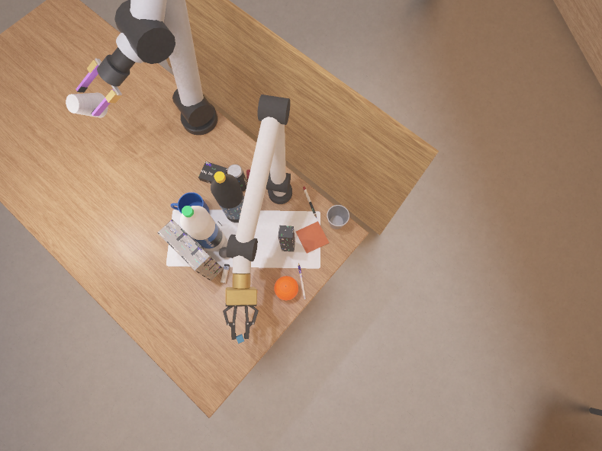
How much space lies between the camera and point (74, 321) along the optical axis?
6.817 feet

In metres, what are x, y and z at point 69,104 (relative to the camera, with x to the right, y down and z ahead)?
(-0.663, -0.347, 1.104)

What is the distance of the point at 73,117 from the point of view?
1531 millimetres

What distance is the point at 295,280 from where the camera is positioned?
1.285 m

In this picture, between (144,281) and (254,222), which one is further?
(144,281)

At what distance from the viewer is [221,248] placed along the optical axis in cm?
133.0

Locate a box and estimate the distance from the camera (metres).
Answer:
(287, 238), 1.183 metres

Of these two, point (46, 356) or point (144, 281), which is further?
point (46, 356)

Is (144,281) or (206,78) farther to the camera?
(206,78)

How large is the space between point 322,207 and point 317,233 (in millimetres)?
102

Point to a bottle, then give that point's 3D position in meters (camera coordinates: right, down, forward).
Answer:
(201,228), at (-0.293, 0.008, 1.137)

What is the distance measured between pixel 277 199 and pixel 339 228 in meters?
0.245

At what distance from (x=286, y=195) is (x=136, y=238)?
0.561m

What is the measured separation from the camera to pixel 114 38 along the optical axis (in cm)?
164.3

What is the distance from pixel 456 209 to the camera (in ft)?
7.358

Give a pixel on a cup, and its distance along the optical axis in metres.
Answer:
(85, 103), 1.106 metres

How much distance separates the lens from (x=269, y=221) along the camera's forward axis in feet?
4.574

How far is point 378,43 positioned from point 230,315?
7.065 ft

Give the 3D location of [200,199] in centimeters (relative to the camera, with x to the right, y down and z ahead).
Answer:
(-36.4, -9.2, 139.1)

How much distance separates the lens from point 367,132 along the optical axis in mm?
1448
